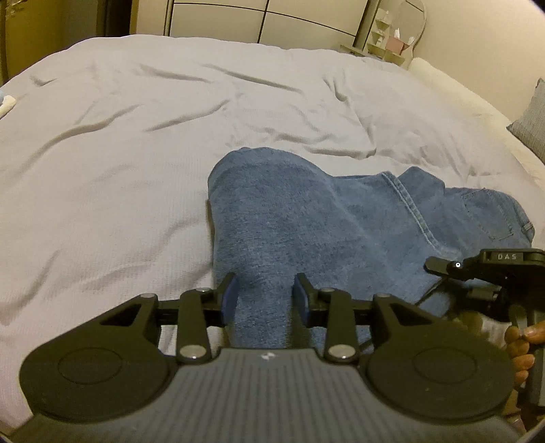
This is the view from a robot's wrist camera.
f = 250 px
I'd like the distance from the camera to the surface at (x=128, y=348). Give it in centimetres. Approximately 5.9 cm.
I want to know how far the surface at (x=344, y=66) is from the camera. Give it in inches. Depth: 32.3 in.
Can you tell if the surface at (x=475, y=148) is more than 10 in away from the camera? yes
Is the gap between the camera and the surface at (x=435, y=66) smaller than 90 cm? no
